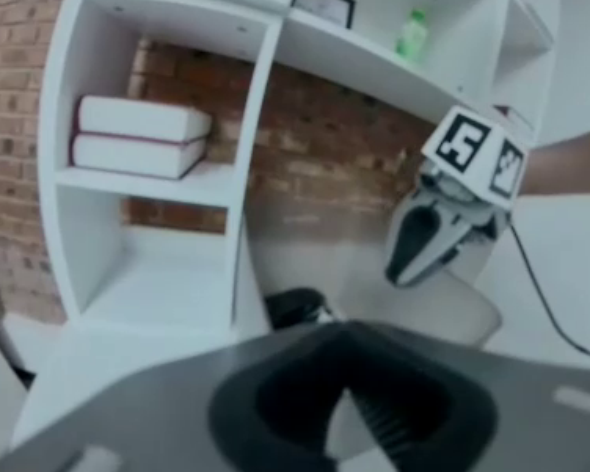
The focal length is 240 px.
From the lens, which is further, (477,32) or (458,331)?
(477,32)

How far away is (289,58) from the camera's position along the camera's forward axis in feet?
1.305

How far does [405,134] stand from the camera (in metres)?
0.643

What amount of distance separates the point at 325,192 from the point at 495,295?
23.69 inches

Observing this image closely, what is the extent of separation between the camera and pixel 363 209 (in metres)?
0.734

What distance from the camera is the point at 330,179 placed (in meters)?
0.665

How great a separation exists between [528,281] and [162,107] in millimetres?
872

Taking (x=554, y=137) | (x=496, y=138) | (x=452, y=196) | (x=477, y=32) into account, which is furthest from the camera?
(x=554, y=137)

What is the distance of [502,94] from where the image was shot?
465mm

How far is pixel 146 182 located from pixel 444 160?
1.220ft

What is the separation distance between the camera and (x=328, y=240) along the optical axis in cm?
50.1

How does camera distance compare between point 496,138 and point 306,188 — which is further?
point 306,188

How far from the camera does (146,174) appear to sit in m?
0.318

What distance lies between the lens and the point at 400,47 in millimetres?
382

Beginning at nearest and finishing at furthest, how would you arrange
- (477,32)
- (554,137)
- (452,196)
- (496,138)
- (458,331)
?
1. (496,138)
2. (452,196)
3. (458,331)
4. (477,32)
5. (554,137)

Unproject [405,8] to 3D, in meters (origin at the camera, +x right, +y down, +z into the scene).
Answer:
(0.263, -0.597, 0.407)

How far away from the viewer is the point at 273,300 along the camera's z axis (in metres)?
0.447

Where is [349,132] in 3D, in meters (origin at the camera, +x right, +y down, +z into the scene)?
(0.146, -0.292, 0.610)

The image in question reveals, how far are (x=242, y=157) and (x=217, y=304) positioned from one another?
0.305m

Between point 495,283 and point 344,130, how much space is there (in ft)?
2.089

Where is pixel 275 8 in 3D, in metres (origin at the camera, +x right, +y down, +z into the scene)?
(-0.037, -0.270, 0.214)

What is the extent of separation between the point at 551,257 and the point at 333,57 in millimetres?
696
